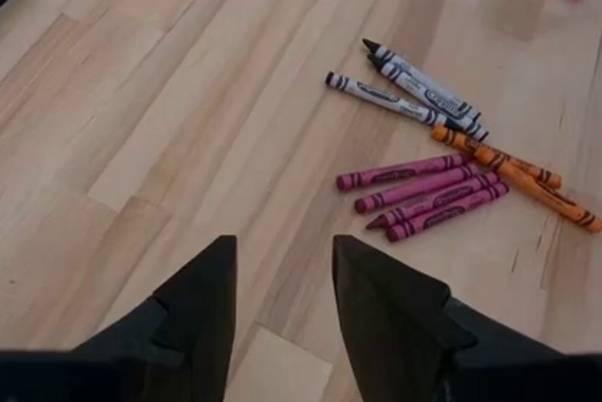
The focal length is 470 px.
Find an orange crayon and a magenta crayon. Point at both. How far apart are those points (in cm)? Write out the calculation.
Orange crayon: at (493, 159), depth ~ 28.1 cm
Magenta crayon: at (467, 203), depth ~ 27.1 cm
Offset across the image ~ 3.4 cm
Depth offset = 28.1 - 27.1 = 1.0 cm
Straight-line distance = sqrt(offset across the image**2 + depth offset**2) = sqrt(3.4**2 + 1.0**2) = 3.5 cm
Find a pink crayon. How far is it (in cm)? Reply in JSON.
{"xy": [418, 205], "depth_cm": 26.8}
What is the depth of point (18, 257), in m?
0.24
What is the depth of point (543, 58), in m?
0.33
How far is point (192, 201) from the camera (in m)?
0.27
